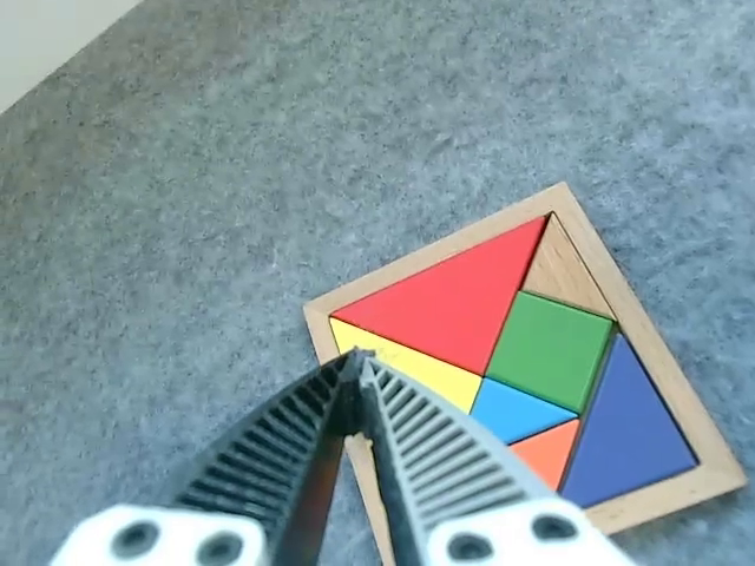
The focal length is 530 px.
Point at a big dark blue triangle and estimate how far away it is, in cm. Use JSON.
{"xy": [625, 425], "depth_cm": 18.3}
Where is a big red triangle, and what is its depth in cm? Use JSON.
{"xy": [454, 301], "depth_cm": 21.3}
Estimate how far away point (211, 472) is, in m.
0.088
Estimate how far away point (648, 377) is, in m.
0.187
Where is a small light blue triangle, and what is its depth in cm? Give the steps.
Position in the image: (512, 412)
Opposite edges: (511, 442), (530, 396)
Span in pixels = √((530 − 511)² + (442 − 396)²) = 50 px
True span ≈ 1.8 cm
Distance = focal length × true span / span in pixels = 530 × 1.8 / 50 = 19.1 cm
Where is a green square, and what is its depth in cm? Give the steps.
Position in the image: (547, 349)
Opposite edges: (503, 331), (596, 367)
Span in pixels = √((596 − 503)² + (367 − 331)²) = 100 px
True span ≈ 3.5 cm
Distance = focal length × true span / span in pixels = 530 × 3.5 / 100 = 18.6 cm
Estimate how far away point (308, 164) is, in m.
0.268
